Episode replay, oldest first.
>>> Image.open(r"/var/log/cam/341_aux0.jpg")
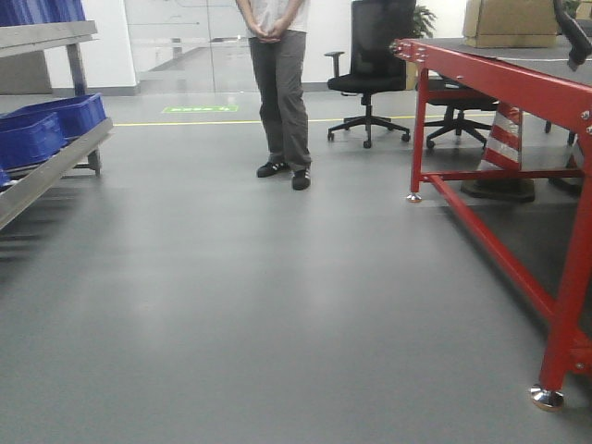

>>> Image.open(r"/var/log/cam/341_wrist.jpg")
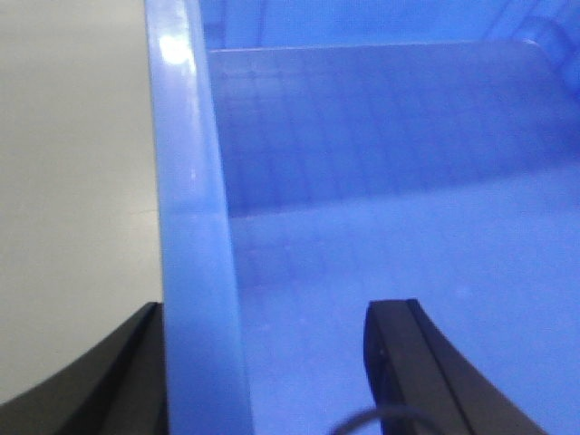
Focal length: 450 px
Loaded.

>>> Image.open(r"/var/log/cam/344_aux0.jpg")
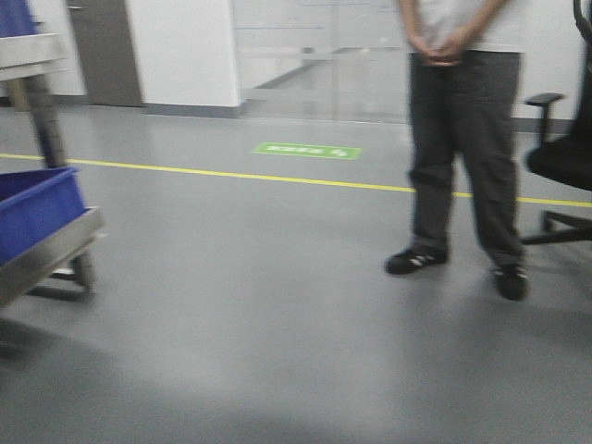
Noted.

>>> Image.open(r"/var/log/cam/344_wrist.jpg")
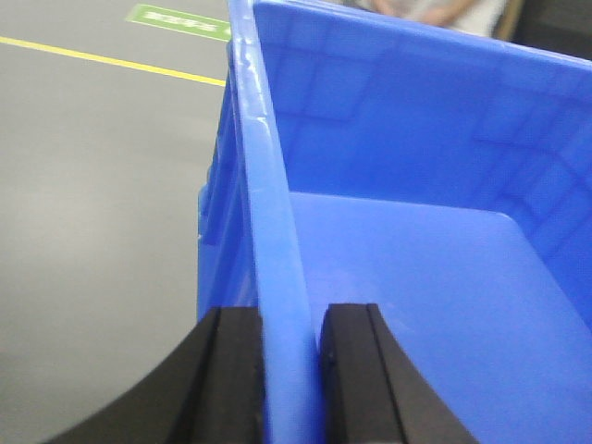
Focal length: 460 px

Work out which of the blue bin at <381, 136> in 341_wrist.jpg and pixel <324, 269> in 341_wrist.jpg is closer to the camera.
Looks like pixel <324, 269> in 341_wrist.jpg.
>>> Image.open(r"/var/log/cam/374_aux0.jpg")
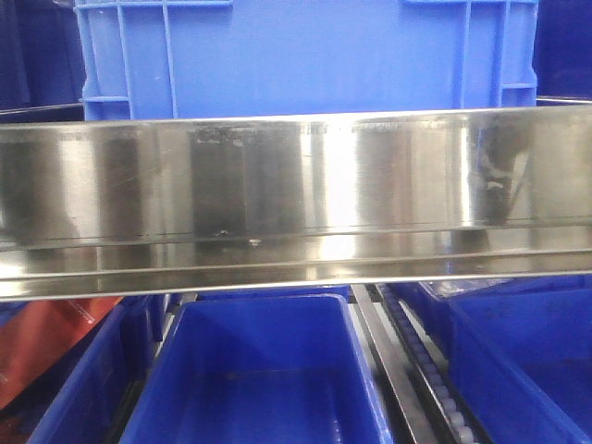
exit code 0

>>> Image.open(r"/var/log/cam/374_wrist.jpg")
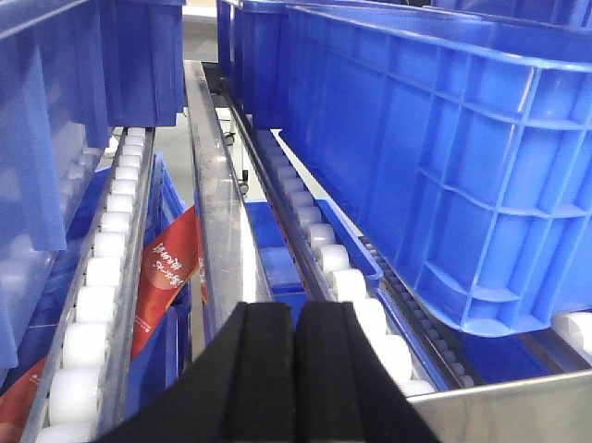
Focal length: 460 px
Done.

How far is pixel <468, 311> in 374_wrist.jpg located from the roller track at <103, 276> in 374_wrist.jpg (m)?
The distance is about 0.24 m.
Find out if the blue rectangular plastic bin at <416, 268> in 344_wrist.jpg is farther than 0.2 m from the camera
Yes
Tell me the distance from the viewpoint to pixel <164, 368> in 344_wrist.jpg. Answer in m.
0.09 m from the camera.
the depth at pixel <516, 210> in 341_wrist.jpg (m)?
The camera is 0.30 m from pixel <516, 210> in 341_wrist.jpg.
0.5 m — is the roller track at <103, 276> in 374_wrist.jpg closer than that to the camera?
Yes
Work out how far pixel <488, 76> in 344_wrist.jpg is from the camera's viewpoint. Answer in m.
It's 0.34 m away.
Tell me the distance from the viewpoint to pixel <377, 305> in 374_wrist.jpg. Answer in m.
0.31 m, roughly.
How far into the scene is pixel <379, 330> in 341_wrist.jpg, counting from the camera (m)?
I'd estimate 0.10 m.
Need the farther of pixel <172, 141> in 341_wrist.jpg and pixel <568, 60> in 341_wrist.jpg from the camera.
Pixel <568, 60> in 341_wrist.jpg is farther.
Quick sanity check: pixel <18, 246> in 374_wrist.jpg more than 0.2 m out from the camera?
Yes
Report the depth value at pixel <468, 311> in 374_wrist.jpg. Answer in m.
The camera is 0.28 m from pixel <468, 311> in 374_wrist.jpg.
